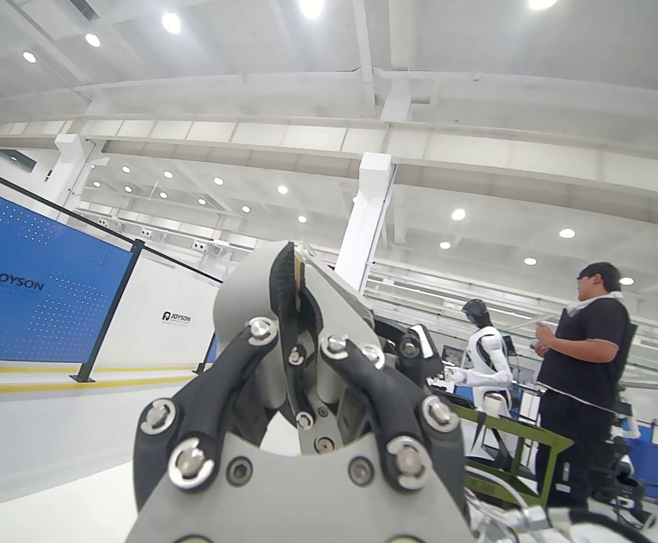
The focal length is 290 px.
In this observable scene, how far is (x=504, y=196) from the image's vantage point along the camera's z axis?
13.468ft

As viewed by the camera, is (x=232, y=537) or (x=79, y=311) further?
(x=79, y=311)

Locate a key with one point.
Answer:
[297,279]

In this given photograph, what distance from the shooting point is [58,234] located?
1.64m

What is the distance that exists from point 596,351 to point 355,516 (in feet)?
6.04

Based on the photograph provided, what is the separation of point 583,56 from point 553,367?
13.198ft

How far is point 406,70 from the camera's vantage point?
393.6 cm

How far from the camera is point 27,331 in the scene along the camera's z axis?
1.54 metres

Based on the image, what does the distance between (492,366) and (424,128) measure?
3.33 meters

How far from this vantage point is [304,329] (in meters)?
0.14

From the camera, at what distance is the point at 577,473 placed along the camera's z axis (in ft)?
4.74

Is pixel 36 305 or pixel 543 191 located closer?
pixel 36 305

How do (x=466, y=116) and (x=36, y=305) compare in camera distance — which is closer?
(x=36, y=305)

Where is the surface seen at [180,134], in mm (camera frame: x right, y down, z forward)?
(-2855, -2640, 5234)

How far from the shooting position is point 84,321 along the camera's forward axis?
6.064 ft

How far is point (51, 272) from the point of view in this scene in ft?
5.30

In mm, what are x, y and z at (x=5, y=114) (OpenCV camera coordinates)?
(-7965, -3905, 5852)

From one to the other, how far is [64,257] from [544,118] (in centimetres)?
566.4
